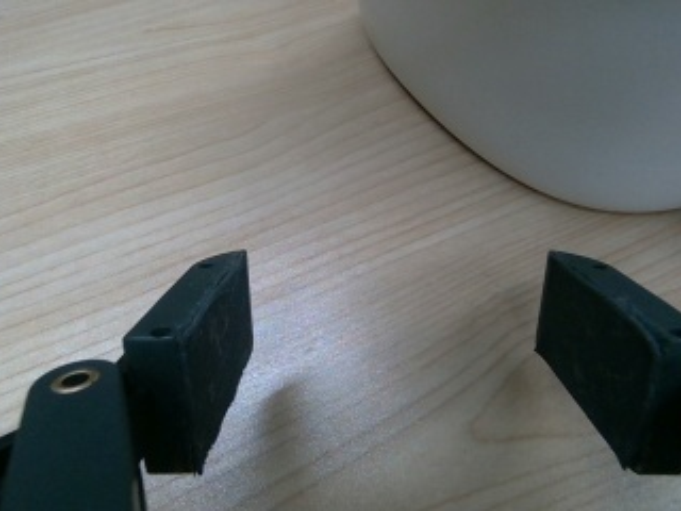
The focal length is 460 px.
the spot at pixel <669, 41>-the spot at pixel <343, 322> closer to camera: The spot at pixel <669, 41>
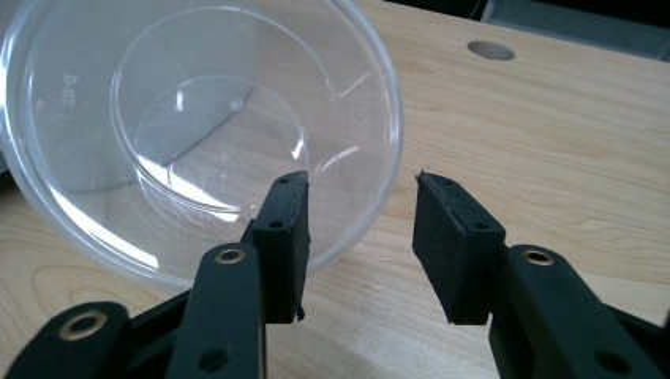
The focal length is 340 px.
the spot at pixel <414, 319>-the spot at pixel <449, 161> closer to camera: The spot at pixel <414, 319>
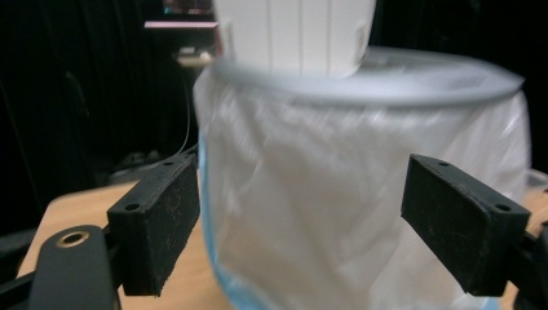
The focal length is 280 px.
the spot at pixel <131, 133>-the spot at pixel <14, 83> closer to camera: The spot at pixel <14, 83>
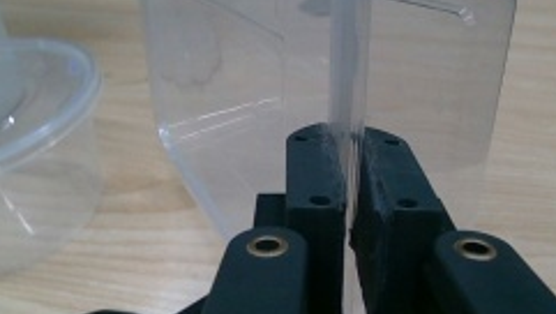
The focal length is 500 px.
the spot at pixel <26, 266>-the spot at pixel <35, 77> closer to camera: The spot at pixel <26, 266>
